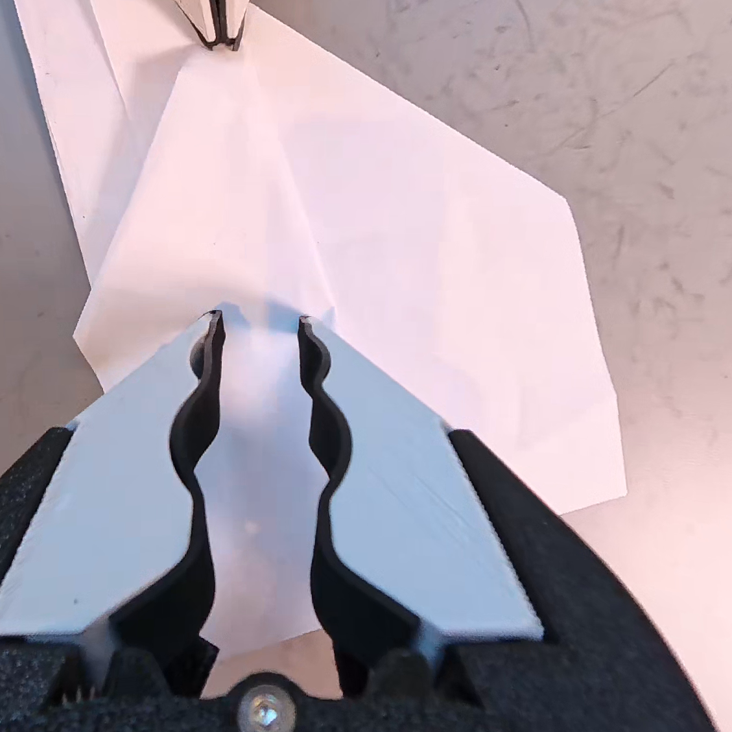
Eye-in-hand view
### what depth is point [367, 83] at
0.157m

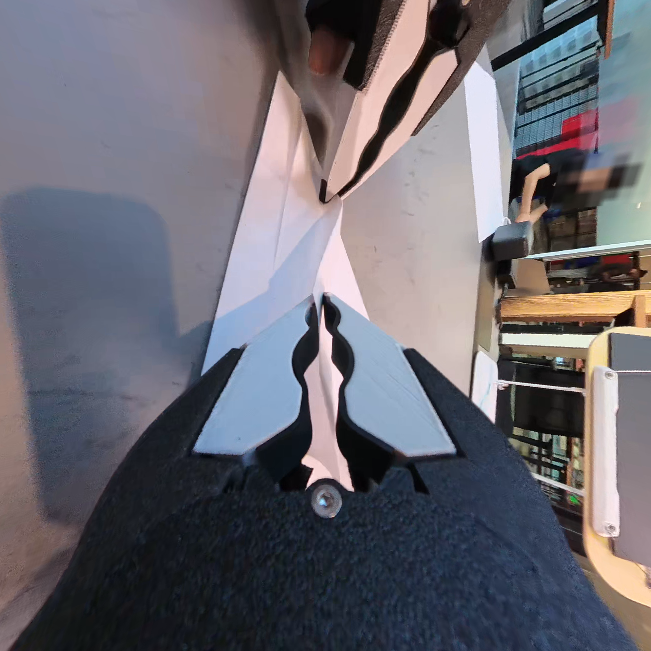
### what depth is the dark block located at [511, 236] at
0.513m

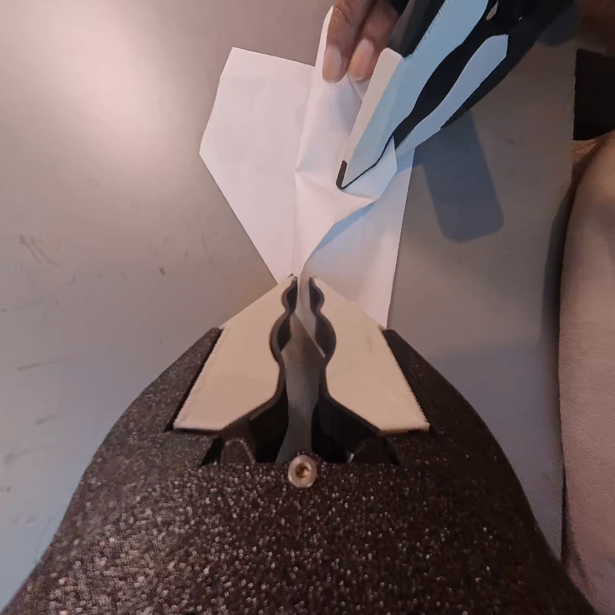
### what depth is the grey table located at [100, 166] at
0.160m

